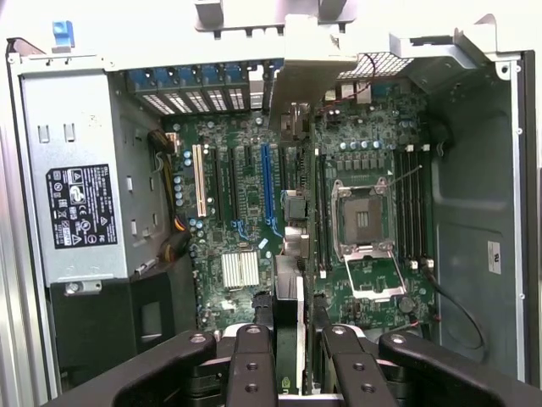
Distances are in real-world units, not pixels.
Q1. From pixel x=131, y=201, how far is pixel x=260, y=264? Tell me briefly.
A1. Somewhere around 0.182 m.

Q2. Can you estimate how far pixel x=123, y=114 is from pixel x=403, y=277? Tell me briefly.
A2. Best guess: 0.370 m.

Q3. Of pixel x=260, y=264 and pixel x=123, y=114, is the latter farther from the camera?
A3. No.

Q4. For this image, determine the depth of pixel x=455, y=80. Tell me briefly.
A4. 0.315 m or so.

Q5. I'd like the distance from the camera to pixel x=403, y=277. Tell me briefly.
A5. It's about 0.425 m away.

Q6. For this image, is pixel x=129, y=194 less than 0.7 m away from the camera?
A6. Yes.

Q7. Calculate the distance from pixel x=129, y=194 to pixel x=291, y=373. Tell me briefly.
A7. ~0.223 m

Q8. Of pixel x=131, y=201 and pixel x=291, y=373, is the latter farther from the camera?
A8. No.

